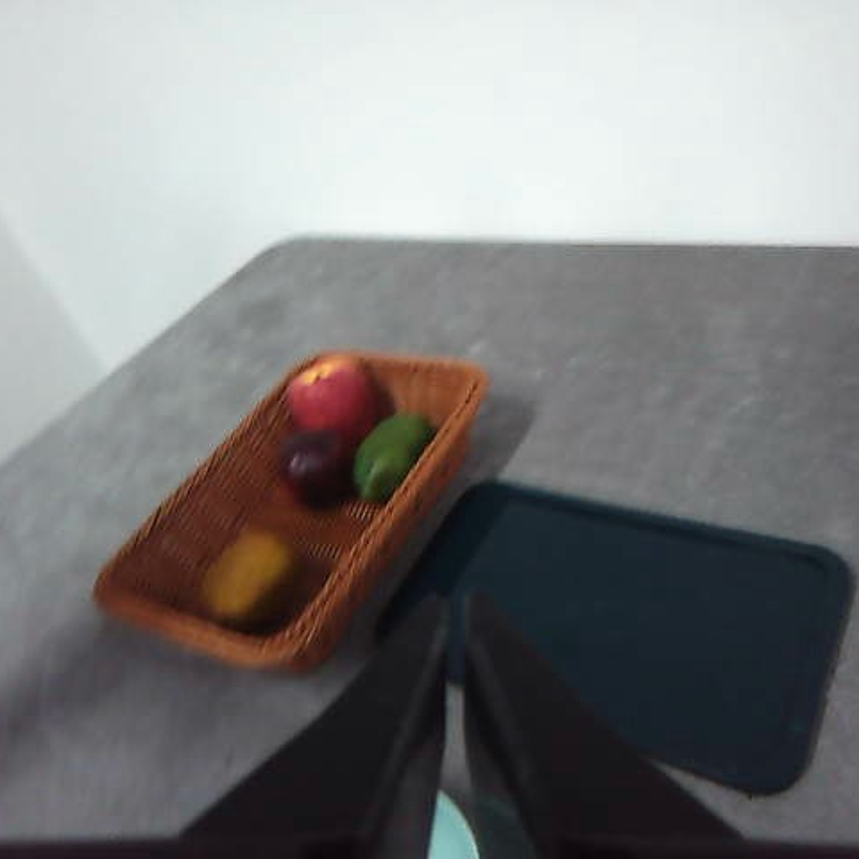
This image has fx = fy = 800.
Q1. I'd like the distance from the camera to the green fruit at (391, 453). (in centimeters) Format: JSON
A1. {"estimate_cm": 58.6}

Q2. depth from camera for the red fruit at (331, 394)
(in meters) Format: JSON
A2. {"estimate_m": 0.638}

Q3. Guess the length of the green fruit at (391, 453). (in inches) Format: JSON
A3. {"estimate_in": 2.9}

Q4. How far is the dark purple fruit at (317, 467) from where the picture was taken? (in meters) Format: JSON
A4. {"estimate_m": 0.600}

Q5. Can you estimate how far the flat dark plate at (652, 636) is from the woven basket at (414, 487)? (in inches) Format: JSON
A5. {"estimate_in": 7.1}

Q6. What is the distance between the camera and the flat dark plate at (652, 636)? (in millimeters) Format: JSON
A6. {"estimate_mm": 481}

